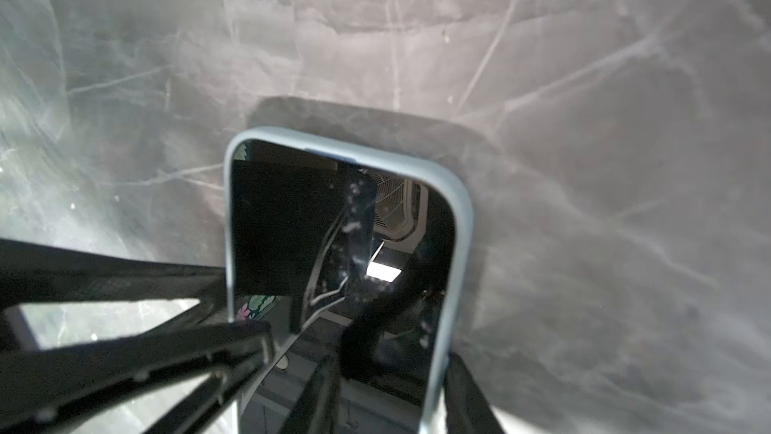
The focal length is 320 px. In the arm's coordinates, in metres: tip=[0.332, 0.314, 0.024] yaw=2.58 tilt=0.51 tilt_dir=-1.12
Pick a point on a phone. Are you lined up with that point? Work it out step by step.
Phone: pixel (351, 221)
Going straight down, the gripper lands at: (386, 362)
Error right in the image ≈ -0.011 m
Error up in the image ≈ 0.040 m
Image right, in the arm's axes = (cos(yaw), sin(yaw)) = (cos(2.58), sin(2.58)) = (-0.846, 0.533)
Image up, in the arm's axes = (-sin(yaw), cos(yaw)) = (-0.533, -0.846)
Move = error right × image right + error up × image up = -0.011 × (-0.846, 0.533) + 0.040 × (-0.533, -0.846) = (-0.012, -0.040) m
New position = tip + move = (0.332, 0.314) + (-0.012, -0.040) = (0.320, 0.274) m
Distance to move = √((-0.012)² + (-0.040)²) = 0.042 m
Lined up (within 0.02 m)? 0.042 ≥ 0.02, so no
